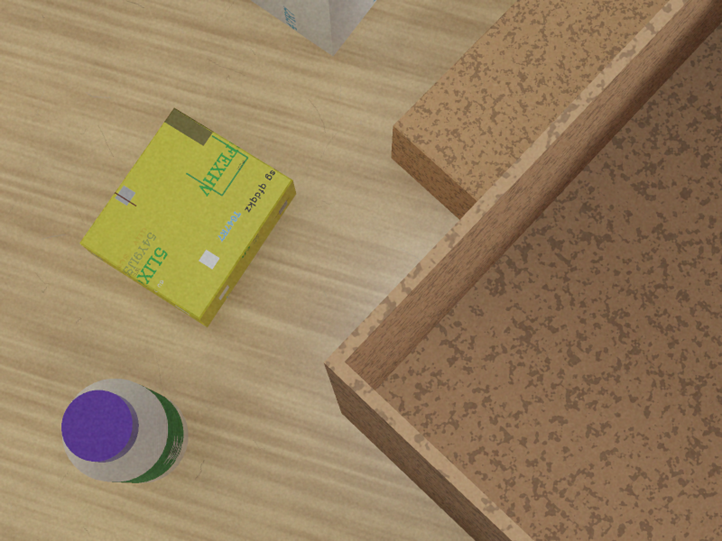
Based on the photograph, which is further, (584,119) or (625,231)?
(625,231)

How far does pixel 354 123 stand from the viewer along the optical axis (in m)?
0.590

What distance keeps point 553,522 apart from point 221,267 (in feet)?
0.681

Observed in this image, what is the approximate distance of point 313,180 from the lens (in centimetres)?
58.4

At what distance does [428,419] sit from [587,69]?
0.191 metres

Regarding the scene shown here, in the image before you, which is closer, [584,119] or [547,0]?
[584,119]

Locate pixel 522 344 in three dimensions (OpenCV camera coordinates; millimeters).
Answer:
(83, 38, 562)

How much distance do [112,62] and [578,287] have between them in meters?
0.277

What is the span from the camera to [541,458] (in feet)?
1.807

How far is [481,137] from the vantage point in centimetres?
53.1

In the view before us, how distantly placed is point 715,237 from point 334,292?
20.0cm

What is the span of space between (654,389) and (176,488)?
0.246 metres

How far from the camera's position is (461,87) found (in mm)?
537

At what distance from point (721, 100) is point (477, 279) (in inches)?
6.56

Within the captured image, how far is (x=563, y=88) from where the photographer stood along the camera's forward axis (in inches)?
21.11

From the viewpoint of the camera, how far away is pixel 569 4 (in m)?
0.545

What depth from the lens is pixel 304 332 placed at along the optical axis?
567mm

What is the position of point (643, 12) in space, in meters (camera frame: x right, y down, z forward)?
(0.139, -0.128, 0.544)

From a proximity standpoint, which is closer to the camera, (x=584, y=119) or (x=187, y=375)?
(x=584, y=119)

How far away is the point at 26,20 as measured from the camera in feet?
1.979

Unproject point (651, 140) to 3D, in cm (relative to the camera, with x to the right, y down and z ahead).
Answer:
(15.4, -6.9, 58.3)
